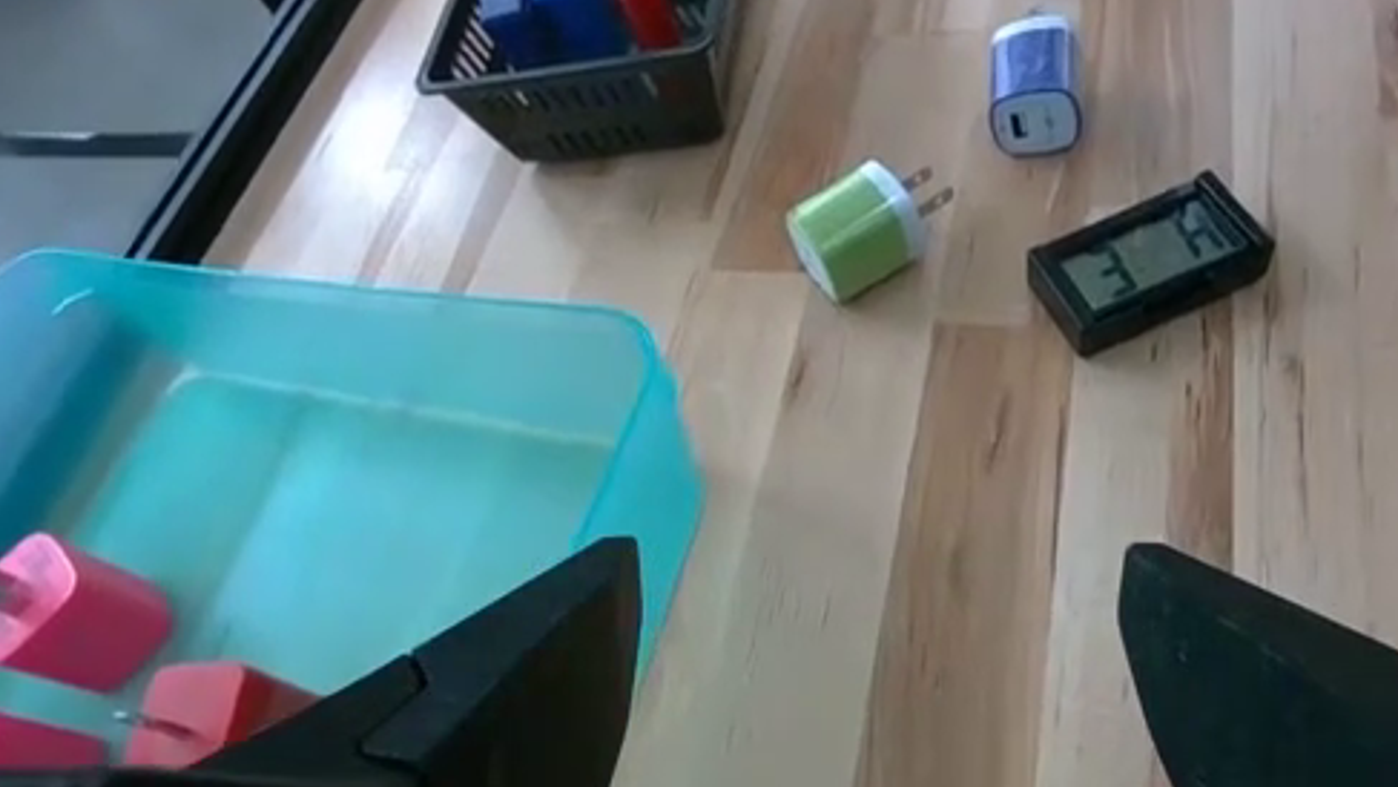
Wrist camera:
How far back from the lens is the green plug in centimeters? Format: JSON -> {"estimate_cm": 28.8}
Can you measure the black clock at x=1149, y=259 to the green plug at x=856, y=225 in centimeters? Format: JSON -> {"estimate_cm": 8.8}
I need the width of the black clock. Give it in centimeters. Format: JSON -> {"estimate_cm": 3.6}
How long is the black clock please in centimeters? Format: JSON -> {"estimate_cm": 6.6}
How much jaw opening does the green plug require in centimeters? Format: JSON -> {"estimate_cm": 4.0}
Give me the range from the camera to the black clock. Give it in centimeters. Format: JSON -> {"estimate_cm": 27.6}
